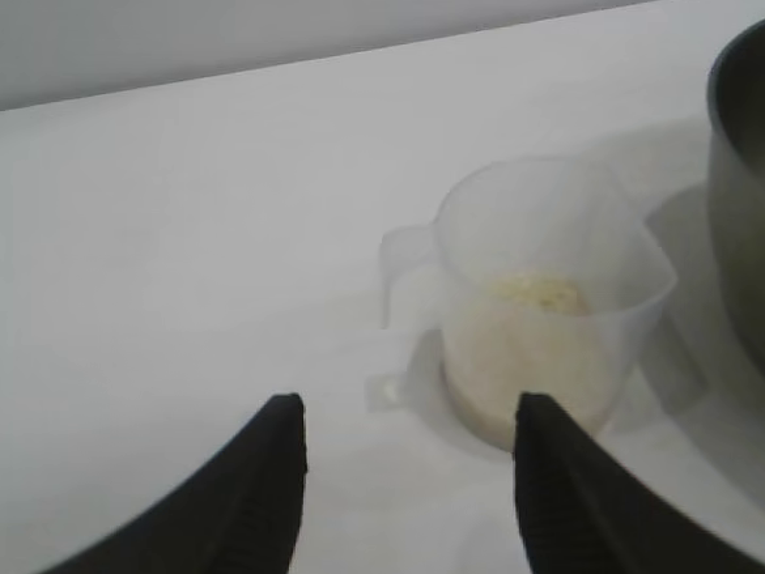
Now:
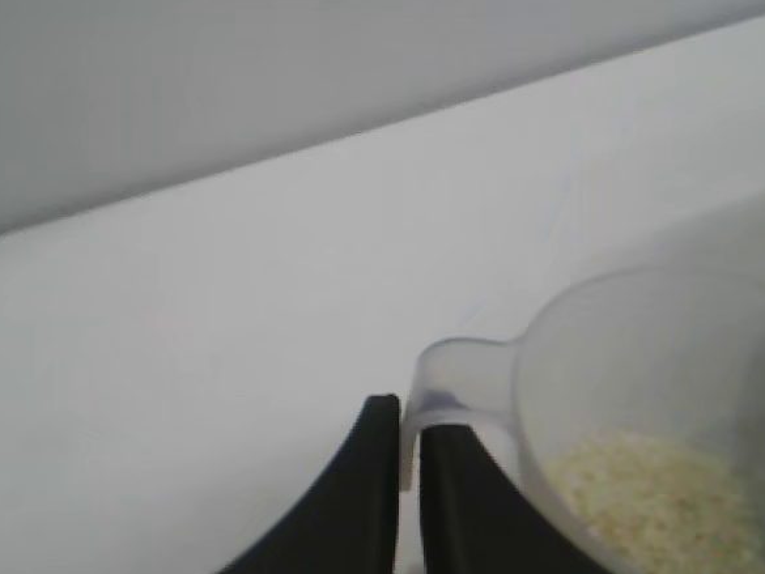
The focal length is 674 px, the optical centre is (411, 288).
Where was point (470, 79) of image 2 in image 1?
[469, 18]
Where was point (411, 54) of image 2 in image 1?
out of view
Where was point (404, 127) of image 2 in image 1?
[412, 51]
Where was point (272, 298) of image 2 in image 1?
[304, 164]
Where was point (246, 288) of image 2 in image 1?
[284, 156]
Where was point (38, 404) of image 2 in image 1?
[133, 217]
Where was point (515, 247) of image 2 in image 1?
[490, 146]
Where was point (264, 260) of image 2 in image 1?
[298, 138]
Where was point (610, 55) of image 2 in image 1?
[587, 11]
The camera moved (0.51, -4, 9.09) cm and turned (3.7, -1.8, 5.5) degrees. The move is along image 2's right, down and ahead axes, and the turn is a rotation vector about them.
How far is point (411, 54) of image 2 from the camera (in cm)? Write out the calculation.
Match in image 1: out of view, so can't triangulate
Depth ≈ 35.4 cm
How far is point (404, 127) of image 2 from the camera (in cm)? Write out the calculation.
Match in image 1: (412, 51)
Lens distortion: small
With the camera's turn undone = (412, 51) rotated by (-3.7, 1.8, -5.5) degrees = (413, 99)
Shift in y = 99 − 127 = -28 px
Pixels from centre = 99 − 288 = -189 px
Depth = (focal length × move down − pixels from centre × move ahead) / shift = (674 × (-4) − (-189) × 9.09) / (-28) = (-2696 − (-1718.01)) / (-28) = -977.99 / (-28) = 34.9 cm
